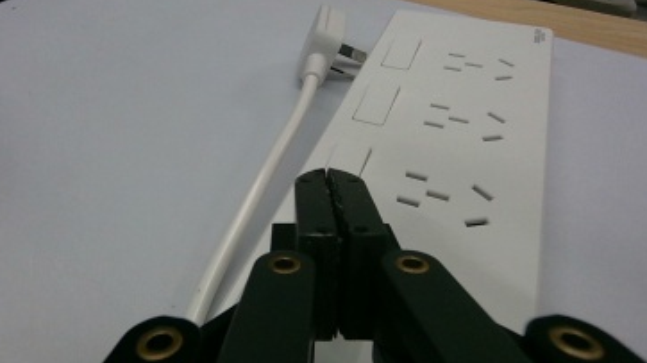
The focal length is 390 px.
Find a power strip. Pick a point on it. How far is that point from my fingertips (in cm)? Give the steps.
Where the fingertips would meet: pixel (323, 199), depth ≈ 11.2 cm
Power strip: pixel (436, 129), depth ≈ 16.1 cm
Ahead = object depth − fingertip depth = 16.1 − 11.2 = 4.9 cm
Right of the fingertips ≈ 5.1 cm
Down from the fingertips ≈ -2.6 cm
Total distance = √(ahead² + right² + down²) = √(4.9² + 5.1² + (-2.6)²) = 7.5 cm
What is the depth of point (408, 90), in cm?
18.0
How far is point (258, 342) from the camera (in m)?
0.05
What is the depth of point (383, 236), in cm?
7.4
